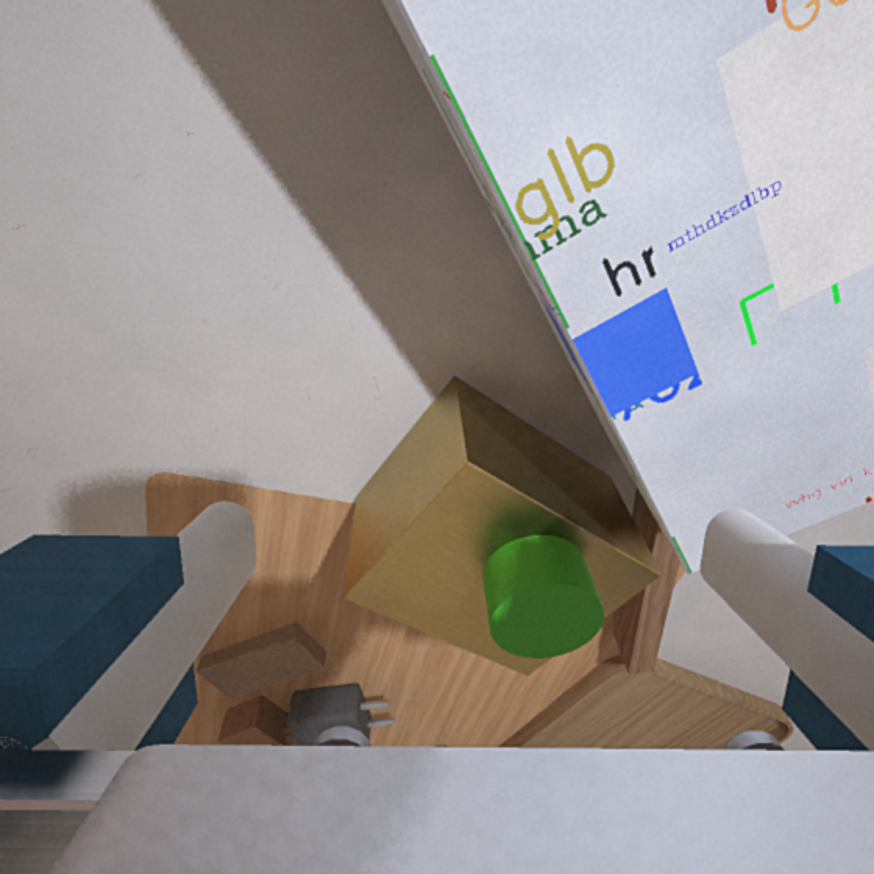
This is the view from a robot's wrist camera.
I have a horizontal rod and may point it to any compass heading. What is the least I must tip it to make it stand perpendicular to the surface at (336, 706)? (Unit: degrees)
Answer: 1°
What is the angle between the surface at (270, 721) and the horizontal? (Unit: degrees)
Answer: 90°
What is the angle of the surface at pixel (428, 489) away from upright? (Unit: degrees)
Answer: 0°
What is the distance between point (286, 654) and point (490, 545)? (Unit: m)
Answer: 0.16 m
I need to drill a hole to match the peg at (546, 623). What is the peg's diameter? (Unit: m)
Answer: 0.04 m
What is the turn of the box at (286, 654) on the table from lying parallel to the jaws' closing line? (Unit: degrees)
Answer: 26°
